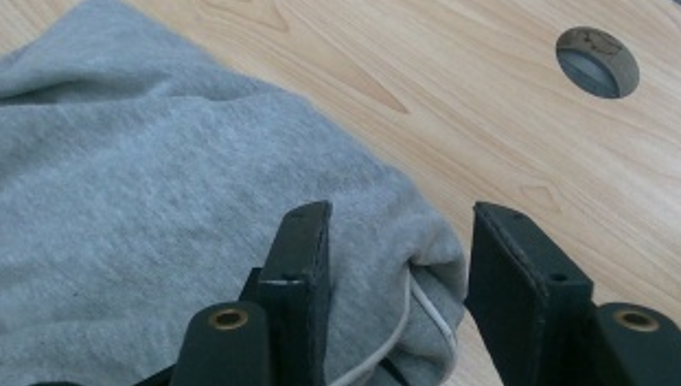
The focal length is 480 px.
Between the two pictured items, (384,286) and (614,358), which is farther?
(384,286)

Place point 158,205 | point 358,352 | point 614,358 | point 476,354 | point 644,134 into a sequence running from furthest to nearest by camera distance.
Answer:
point 644,134 > point 476,354 > point 158,205 > point 358,352 > point 614,358

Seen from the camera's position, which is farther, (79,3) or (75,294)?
(79,3)

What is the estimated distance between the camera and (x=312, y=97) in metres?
0.223

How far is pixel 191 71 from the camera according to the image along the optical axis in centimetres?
18.7

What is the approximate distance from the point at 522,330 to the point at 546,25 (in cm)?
23.8

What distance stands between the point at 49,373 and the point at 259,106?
0.104m

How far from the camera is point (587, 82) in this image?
0.256 m

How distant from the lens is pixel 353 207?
5.68 inches

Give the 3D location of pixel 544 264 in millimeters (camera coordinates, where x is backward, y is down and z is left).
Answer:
(-76, 12, -33)

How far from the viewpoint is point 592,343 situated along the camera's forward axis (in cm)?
6.5

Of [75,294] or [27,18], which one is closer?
[75,294]

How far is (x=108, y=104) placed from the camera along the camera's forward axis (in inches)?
6.86

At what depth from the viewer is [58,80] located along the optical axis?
0.181 metres

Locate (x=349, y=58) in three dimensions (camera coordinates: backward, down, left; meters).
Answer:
(-0.236, -0.066, -0.005)

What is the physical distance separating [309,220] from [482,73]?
18.1 cm

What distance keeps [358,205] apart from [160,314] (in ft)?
0.206

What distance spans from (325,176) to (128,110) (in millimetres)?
77

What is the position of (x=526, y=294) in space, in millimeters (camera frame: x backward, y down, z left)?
(-75, 16, -30)

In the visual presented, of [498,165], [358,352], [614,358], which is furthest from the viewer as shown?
[498,165]

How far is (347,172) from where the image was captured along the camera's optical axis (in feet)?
0.513

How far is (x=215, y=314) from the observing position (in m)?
0.069

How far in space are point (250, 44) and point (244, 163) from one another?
0.301 ft
